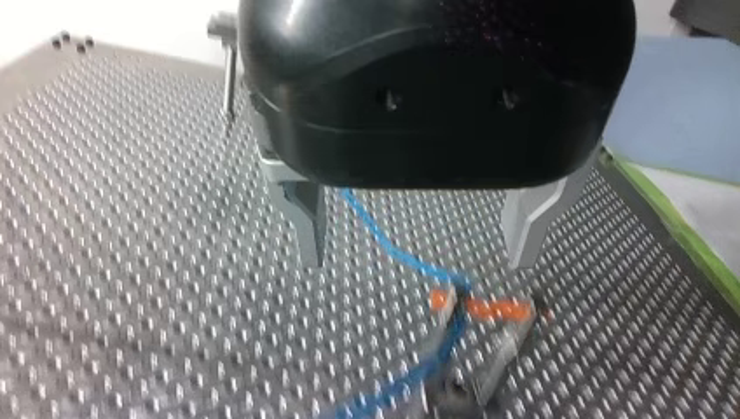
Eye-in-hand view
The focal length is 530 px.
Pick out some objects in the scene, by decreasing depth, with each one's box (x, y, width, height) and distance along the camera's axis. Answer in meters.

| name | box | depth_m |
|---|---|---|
| blue sheet | [604, 38, 136, 145] | 1.104 |
| green tape | [613, 157, 127, 157] | 0.657 |

